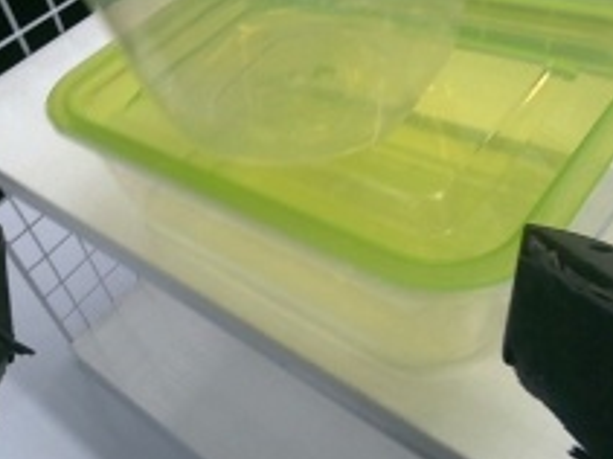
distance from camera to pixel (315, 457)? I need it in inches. 13.6 in
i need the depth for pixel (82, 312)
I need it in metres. 0.450 m
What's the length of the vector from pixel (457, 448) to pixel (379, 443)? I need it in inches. 8.3 in
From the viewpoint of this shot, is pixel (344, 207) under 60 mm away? No
